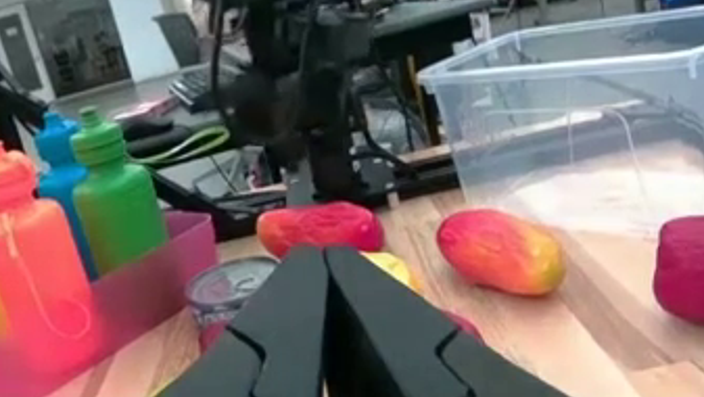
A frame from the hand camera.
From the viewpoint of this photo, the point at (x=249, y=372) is 66 millimeters away.
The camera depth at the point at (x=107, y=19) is 4961 millimeters.
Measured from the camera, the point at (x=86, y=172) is 620 millimeters away.
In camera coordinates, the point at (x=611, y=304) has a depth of 497 millimeters.
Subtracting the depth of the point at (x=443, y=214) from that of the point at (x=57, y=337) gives -185 millimeters.
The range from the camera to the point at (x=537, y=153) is 606 millimeters.
